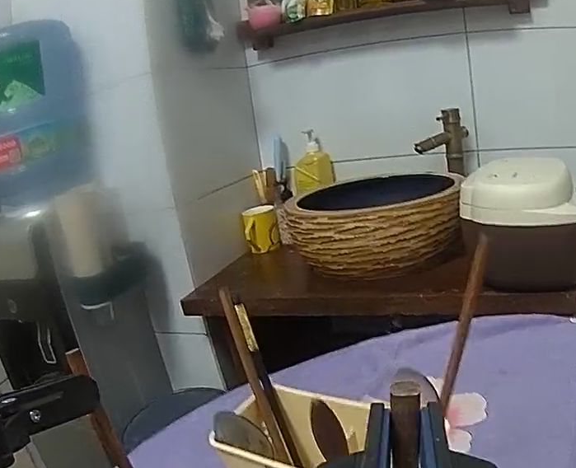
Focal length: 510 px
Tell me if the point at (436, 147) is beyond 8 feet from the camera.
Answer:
No.
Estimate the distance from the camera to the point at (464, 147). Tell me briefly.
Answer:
Maybe 3.9 feet.
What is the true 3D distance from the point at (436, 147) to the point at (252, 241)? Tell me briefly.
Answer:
1.7 feet or so.
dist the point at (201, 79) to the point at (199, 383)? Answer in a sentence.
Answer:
They're about 2.4 feet apart.
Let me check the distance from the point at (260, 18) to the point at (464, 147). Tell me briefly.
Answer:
approx 2.0 feet
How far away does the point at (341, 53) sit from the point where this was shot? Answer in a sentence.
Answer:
The depth is 4.1 feet.
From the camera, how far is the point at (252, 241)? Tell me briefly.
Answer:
Approximately 4.2 feet.
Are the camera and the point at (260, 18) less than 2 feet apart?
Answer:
No.
